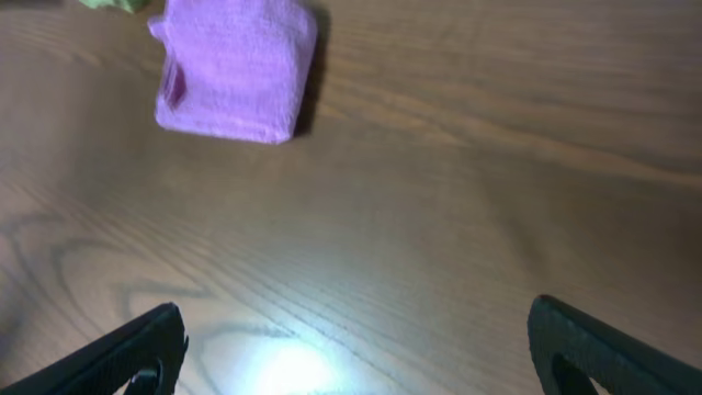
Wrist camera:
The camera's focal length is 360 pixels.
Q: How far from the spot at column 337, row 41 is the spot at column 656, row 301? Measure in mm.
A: approximately 309 millimetres
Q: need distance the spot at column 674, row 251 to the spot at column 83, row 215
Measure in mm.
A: approximately 505 millimetres
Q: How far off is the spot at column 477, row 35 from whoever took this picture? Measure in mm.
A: approximately 290 millimetres
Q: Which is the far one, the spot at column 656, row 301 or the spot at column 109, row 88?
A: the spot at column 109, row 88
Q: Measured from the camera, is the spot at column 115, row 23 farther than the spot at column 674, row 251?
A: yes
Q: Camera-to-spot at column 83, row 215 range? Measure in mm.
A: approximately 375 millimetres
